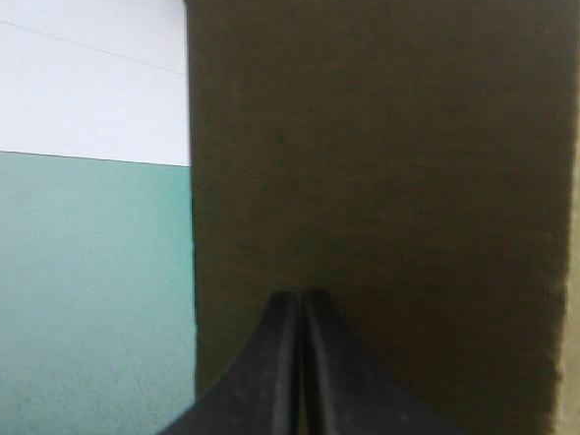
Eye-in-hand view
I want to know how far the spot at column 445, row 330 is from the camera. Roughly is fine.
4 in.
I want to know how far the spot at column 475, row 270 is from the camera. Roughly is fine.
4 in.
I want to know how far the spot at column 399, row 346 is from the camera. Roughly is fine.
4 in.
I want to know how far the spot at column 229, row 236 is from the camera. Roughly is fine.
5 in.
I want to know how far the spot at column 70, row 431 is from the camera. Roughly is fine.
18 in.
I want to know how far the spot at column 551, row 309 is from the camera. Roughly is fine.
4 in.
